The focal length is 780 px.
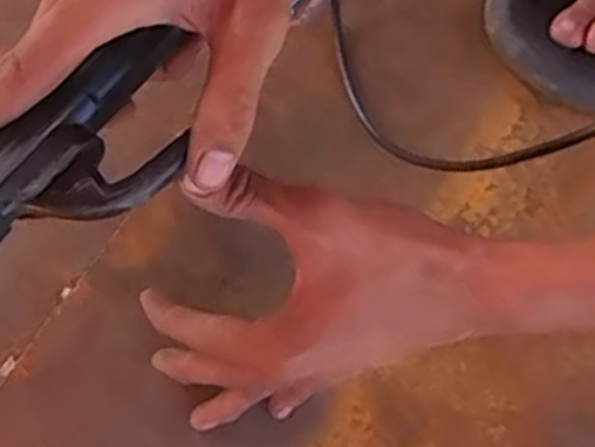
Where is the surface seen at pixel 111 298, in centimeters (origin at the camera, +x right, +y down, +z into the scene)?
(-10.2, 4.1, 41.5)

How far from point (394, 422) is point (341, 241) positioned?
164 mm

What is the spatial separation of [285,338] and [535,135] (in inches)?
8.52

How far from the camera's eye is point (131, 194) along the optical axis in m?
0.276

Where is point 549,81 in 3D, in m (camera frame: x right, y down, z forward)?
(0.134, -0.079, 0.459)

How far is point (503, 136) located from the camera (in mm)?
466

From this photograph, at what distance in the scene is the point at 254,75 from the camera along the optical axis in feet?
0.890

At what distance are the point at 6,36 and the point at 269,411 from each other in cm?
26.3

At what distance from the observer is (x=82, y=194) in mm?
272

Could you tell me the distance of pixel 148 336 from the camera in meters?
0.417

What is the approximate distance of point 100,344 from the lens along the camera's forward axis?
411 millimetres

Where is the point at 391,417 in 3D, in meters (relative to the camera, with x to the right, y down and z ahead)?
(0.046, 0.102, 0.430)

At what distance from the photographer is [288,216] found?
303 mm

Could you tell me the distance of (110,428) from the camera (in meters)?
0.406

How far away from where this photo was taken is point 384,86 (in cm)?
46.6

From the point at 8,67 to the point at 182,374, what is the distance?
192mm
